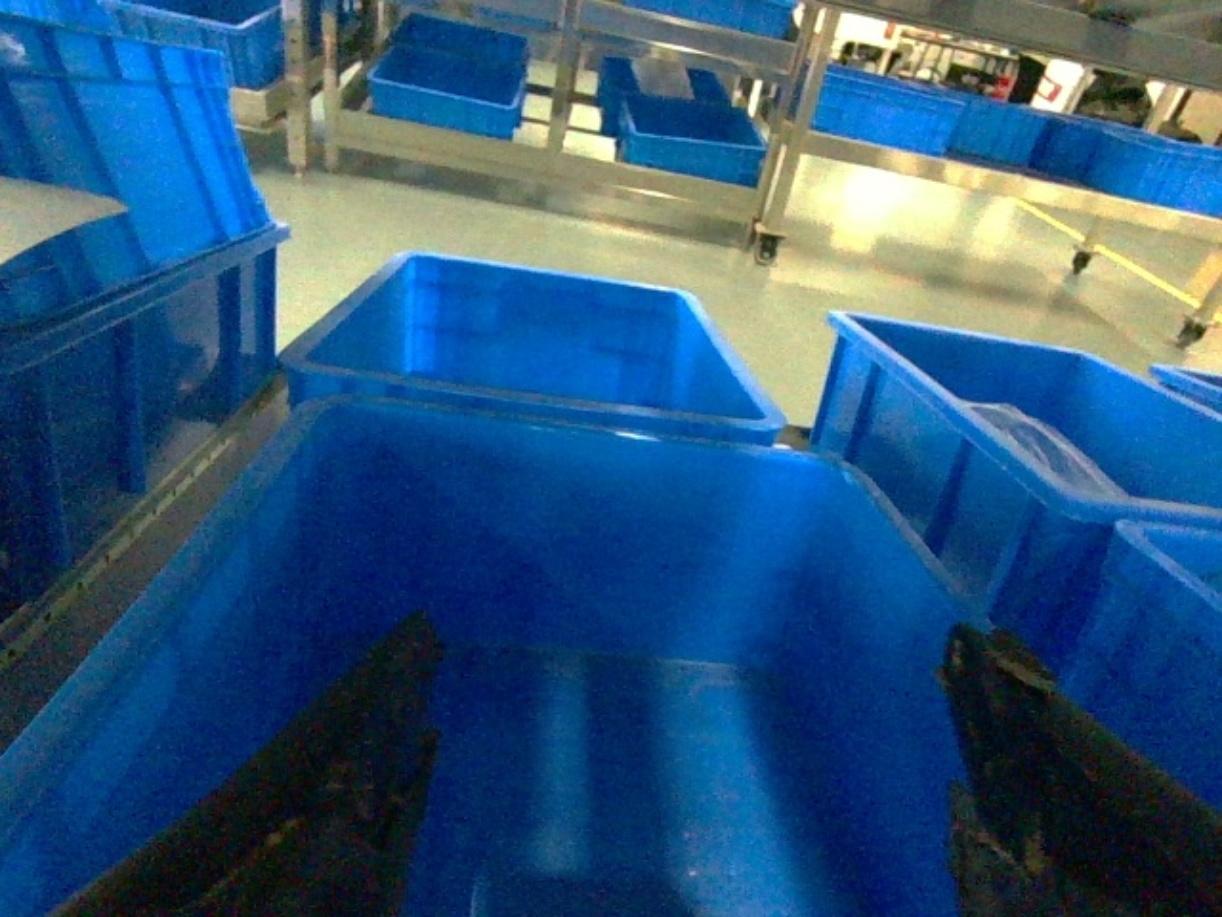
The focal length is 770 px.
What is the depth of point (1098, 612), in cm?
46.2
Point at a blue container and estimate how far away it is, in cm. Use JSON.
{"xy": [440, 329], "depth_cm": 85.2}
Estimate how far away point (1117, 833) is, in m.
0.07
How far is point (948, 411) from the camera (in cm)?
61.8
